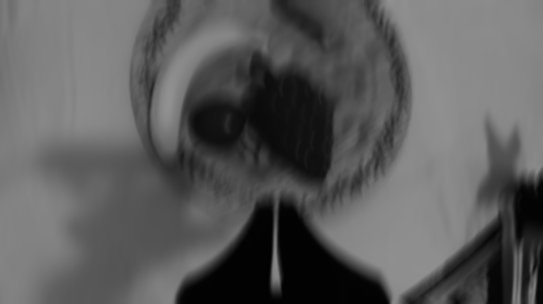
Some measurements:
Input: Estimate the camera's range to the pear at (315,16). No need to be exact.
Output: about 317 millimeters
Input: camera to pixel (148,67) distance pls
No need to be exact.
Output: about 297 millimeters
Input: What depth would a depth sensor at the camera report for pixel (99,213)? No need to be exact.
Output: about 287 millimeters
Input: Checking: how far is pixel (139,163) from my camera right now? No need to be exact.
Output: about 301 millimeters
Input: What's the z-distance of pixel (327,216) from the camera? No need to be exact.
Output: about 338 millimeters
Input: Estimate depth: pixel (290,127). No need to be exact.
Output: about 293 millimeters
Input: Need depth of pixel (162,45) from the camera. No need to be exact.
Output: about 302 millimeters
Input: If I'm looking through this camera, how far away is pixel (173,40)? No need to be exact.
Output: about 306 millimeters
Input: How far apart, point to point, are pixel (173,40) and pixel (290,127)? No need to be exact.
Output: about 156 millimeters
